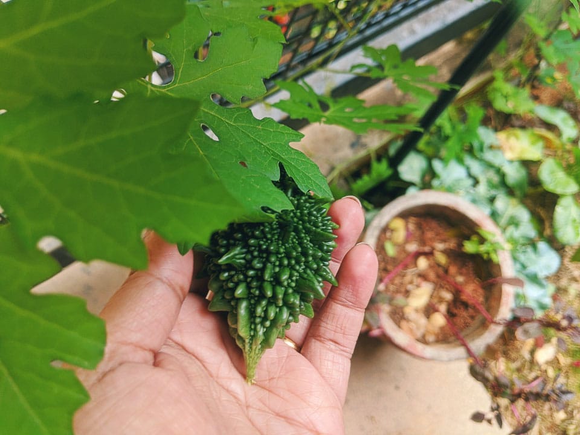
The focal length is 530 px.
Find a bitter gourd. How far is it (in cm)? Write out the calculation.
Position in the image: (272, 271)
Edge pixels: (246, 380), (310, 195)
Apparent span = √((310 - 246)² + (380 - 195)²) = 196 px
Real span ≈ 7.6 cm
Distance = focal length · real span / apparent span = 530 · 7.6 / 196 = 20.6 cm
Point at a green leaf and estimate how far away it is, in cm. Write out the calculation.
Position in the image: (252, 156)
Edge pixels: (194, 122), (327, 197)
Apparent span = √((327 - 194)² + (197 - 122)²) = 153 px
Real span ≈ 5.3 cm
Distance = focal length · real span / apparent span = 530 · 5.3 / 153 = 18.4 cm
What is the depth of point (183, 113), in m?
0.14
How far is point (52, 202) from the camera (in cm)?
13.4
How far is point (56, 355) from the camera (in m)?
0.14
